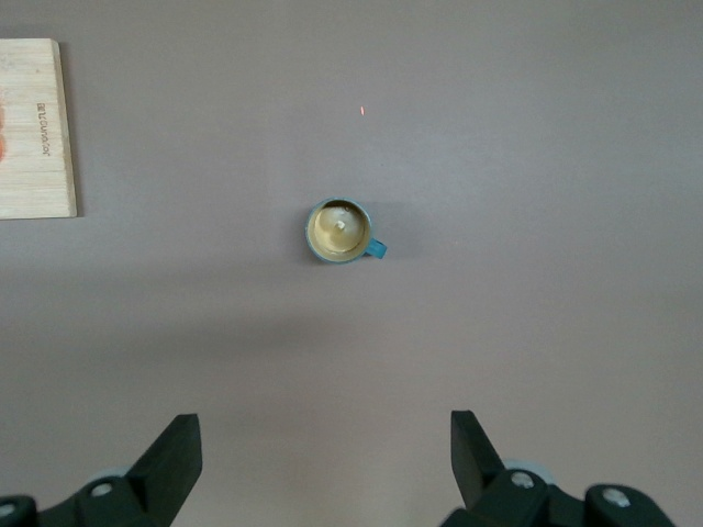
The cup at (x=343, y=233) from the spot at pixel (x=449, y=501), distance? (in cm)
46 centimetres
How far is the cup at (x=343, y=233) from where the picture was taken? (in cm)
61 centimetres
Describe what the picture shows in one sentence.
A blue cup with a handle sits on a plain grey surface, with part of a light wooden board at the left edge and two black gripper fingers at the bottom.
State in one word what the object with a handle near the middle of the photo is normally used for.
Drinking
Camera-to-spot at pixel (x=346, y=408) range? (in cm)
65 centimetres
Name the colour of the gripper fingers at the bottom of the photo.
Black
How far is the spot at pixel (x=293, y=287) from where the picture was taken? (in cm)
63 centimetres
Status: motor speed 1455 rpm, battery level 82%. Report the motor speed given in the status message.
1455 rpm
